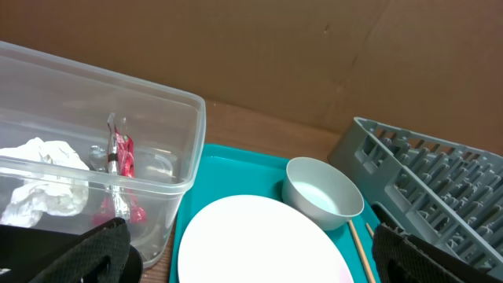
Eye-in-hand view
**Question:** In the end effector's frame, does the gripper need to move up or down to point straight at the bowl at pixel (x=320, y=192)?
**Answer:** down

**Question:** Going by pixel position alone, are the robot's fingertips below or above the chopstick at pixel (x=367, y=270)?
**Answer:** above

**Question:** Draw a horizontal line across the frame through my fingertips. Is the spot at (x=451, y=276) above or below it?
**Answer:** below

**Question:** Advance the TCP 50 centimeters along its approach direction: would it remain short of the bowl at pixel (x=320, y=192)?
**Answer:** no

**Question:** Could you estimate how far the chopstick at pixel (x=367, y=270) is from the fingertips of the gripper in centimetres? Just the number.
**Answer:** 29.0

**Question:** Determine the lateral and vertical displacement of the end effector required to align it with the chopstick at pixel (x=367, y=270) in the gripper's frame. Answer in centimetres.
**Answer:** right by 14.3, down by 20.9

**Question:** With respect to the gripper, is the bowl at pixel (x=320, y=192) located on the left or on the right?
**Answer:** right

